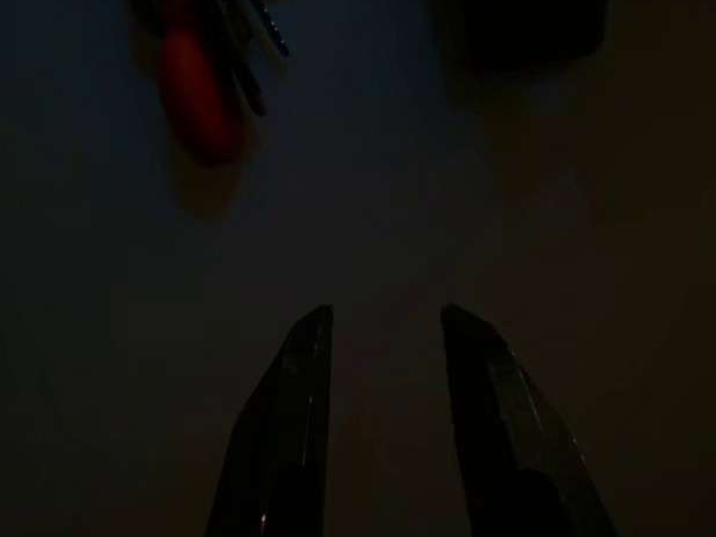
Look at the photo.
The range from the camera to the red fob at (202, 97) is 14.2 centimetres.
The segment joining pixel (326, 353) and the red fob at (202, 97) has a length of 9.4 centimetres.
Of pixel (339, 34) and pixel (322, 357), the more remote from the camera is pixel (339, 34).
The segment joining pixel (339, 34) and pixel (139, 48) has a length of 6.8 centimetres.
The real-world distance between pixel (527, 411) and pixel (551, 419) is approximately 0.4 centimetres.
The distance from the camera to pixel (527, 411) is 7.3 centimetres.
